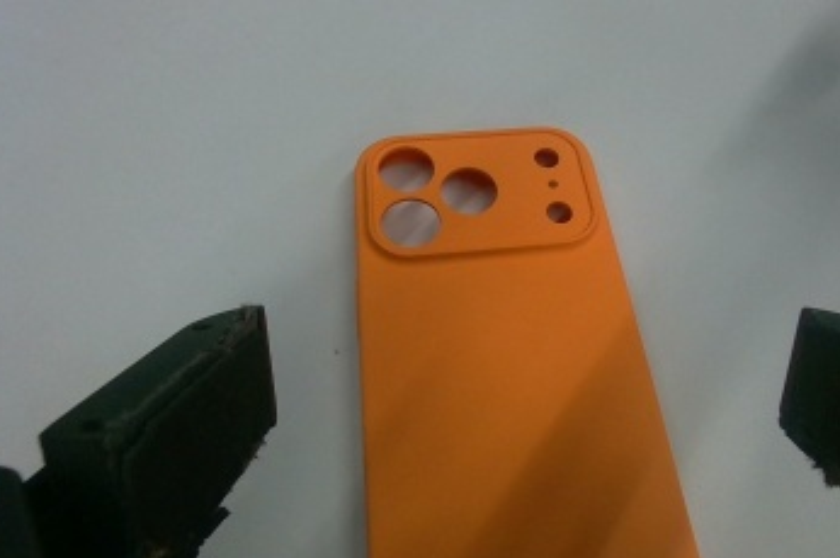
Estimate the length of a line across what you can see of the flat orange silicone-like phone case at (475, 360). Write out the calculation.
True size ≈ 7.2 cm
Opposite edges: (359, 365), (643, 353)
Size in pixels = √((643 - 359)² + (365 - 353)²) = 284 px
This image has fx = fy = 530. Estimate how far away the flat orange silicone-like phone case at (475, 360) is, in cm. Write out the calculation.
Distance from the camera = focal length × true size / size in pixels = 530 × 7.2 / 284 = 13.4 cm
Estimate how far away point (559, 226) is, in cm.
14.8
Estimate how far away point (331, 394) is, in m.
0.140
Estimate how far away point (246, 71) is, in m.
0.188
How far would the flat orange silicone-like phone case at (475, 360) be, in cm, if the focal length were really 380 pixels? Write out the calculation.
Distance from the camera = focal length × true size / size in pixels = 380 × 7.2 / 284 = 9.6 cm
